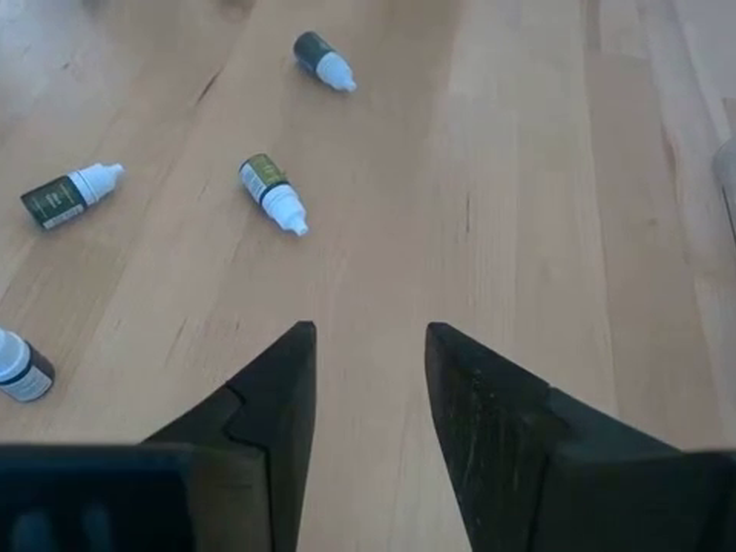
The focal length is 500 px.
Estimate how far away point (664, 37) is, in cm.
36.3
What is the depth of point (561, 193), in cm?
27.8
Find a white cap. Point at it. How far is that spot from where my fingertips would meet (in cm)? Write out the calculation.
Where the fingertips would meet: pixel (370, 360), depth ~ 10.9 cm
White cap: pixel (333, 69), depth ~ 29.5 cm
Ahead = object depth - fingertip depth = 29.5 - 10.9 = 18.6 cm
Right of the fingertips ~ -0.4 cm
Down from the fingertips ~ -14.2 cm
Total distance = sqrt(ahead**2 + right**2 + down**2) = sqrt(18.6**2 + (-0.4)**2 + (-14.2)**2) = 23.4 cm
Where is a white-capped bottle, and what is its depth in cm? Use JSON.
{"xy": [261, 177], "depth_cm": 24.6}
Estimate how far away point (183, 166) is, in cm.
26.6
